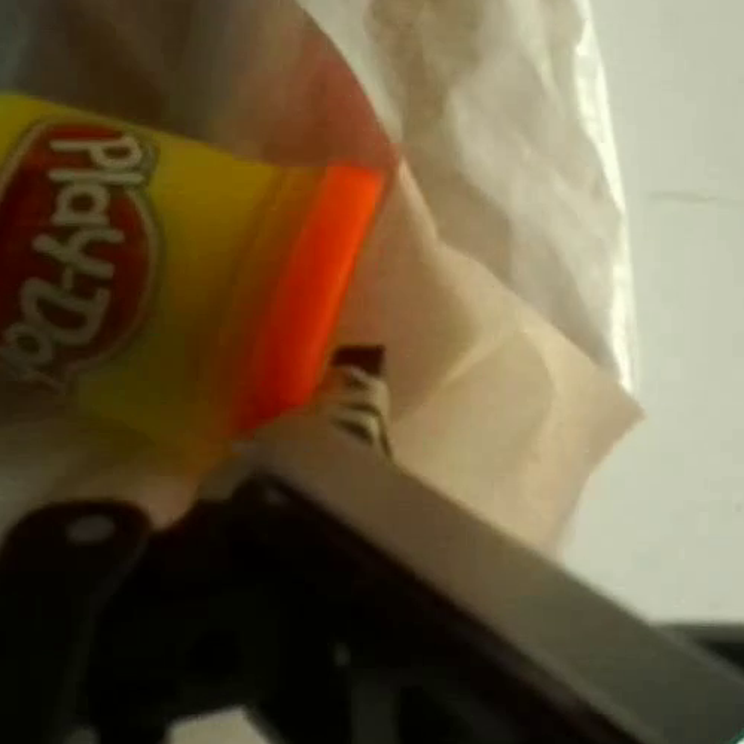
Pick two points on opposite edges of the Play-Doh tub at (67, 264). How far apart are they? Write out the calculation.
Physical size: about 3.6 cm
Edge pixels: (74, 397), (167, 133)
Size in pixels = sqrt((167 - 74)^2 + (397 - 133)^2) = 280 px
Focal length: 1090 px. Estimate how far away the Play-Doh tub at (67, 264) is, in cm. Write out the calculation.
Depth = focal length * physical size / size in pixels = 1090 * 3.6 / 280 = 14.0 cm
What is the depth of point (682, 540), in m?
0.204
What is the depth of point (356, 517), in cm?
9.9
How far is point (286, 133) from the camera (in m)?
0.162
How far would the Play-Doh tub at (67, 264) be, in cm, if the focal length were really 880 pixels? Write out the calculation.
Depth = focal length * physical size / size in pixels = 880 * 3.6 / 280 = 11.3 cm
